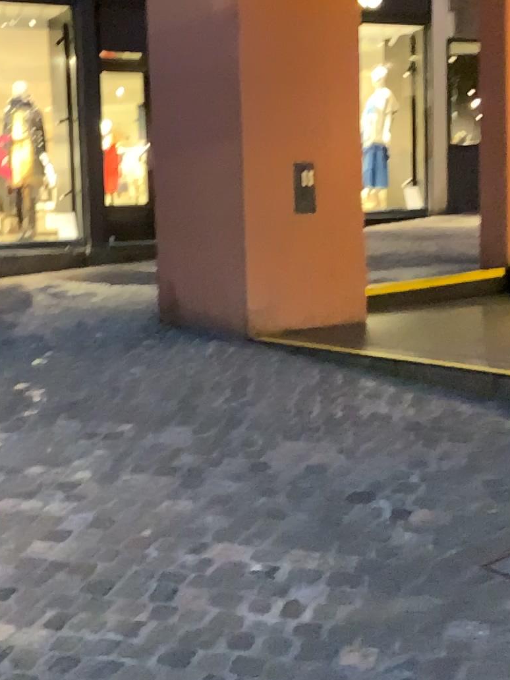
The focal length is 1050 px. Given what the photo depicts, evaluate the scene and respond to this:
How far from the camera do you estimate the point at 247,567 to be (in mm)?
3072

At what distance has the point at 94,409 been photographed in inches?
187

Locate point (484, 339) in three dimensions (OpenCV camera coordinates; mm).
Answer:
(1056, -2, 4898)

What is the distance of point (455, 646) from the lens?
2564 millimetres

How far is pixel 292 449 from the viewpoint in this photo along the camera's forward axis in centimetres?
408

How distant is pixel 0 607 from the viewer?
2.91 metres

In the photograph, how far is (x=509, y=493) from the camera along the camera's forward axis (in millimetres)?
3503

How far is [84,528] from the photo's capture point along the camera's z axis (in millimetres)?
3426

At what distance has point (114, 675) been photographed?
2.53 meters

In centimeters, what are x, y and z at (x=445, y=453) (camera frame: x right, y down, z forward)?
(69, 41, 391)

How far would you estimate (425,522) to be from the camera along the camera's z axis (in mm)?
3304
